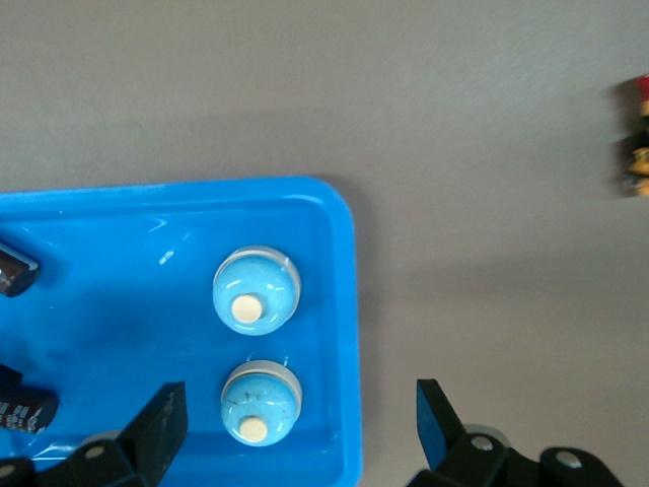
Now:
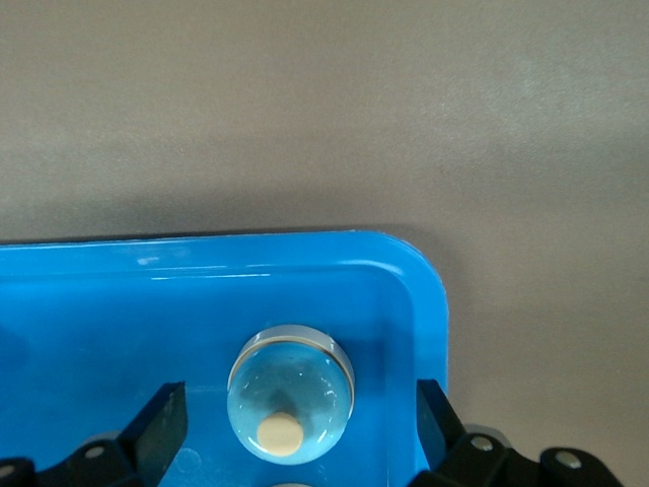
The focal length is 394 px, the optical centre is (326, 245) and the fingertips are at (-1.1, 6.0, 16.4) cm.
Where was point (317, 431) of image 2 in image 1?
[272, 313]
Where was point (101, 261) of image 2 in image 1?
[127, 199]
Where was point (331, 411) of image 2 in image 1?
[281, 300]
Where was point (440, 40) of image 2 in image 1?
[350, 48]
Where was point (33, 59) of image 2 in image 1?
[70, 58]
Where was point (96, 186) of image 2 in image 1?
[117, 150]
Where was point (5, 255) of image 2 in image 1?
[55, 196]
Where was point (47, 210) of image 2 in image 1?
[82, 167]
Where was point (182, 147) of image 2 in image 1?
[177, 122]
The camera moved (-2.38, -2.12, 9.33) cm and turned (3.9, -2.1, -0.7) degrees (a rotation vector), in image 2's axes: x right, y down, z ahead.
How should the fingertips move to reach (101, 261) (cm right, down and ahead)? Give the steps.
In image 1: (127, 199)
Lens distortion: small
Without the rotation = (127, 199) rotated by (-3.9, 2.1, 0.7) degrees = (146, 224)
Shift in x = 146 - 101 = 45 px
Pixels from centre = 146 - 326 = -180 px
Depth = (focal length * move right - pixels from centre * move ahead) / shift = (394 * (-2.38) - (-180) * 9.33) / 45 = (-937.72 - (-1679.4)) / 45 = 741.68 / 45 = 16.5 cm
Right of the camera = (x - centre x) * depth / focal length = (101 - 326) * 16.5 / 394 = -9.4 cm
Down from the camera = (y - centre y) * depth / focal length = (261 - 245) * 16.5 / 394 = 0.7 cm
From the fingertips = (right, down, depth) - fingertips = (-9.4, 0.7, 16.5) - (-1.1, 6.0, 16.4) = (-8.3, -5.3, 0.1) cm
If I closed now, would that point be between the fingertips? no
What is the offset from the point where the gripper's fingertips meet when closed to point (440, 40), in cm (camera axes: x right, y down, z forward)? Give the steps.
In image 1: (350, 48)
Lens distortion: small
Without the rotation = (350, 48) rotated by (-3.9, 2.1, 0.7) degrees = (366, 80)
Shift in x = 366 - 440 = -74 px
Pixels from centre = 366 - 326 = 40 px
Depth = (focal length * move right - pixels from centre * move ahead) / shift = (394 * (-2.38) - 40 * 9.33) / (-74) = (-937.72 - 373.2) / (-74) = -1310.92 / (-74) = 17.7 cm
Right of the camera = (x - centre x) * depth / focal length = (440 - 326) * 17.7 / 394 = 5.1 cm
Down from the camera = (y - centre y) * depth / focal length = (40 - 245) * 17.7 / 394 = -9.2 cm
From the fingertips = (right, down, depth) - fingertips = (5.1, -9.2, 17.7) - (-1.1, 6.0, 16.4) = (6.2, -15.2, 1.3) cm
If I closed now, would that point be between the fingertips? no
